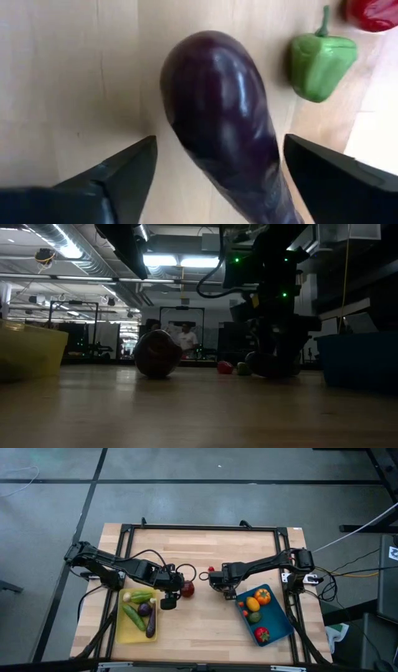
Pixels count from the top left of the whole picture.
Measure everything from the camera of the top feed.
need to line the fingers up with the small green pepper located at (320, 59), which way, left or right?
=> Right
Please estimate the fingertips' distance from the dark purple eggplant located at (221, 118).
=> ~4.5cm
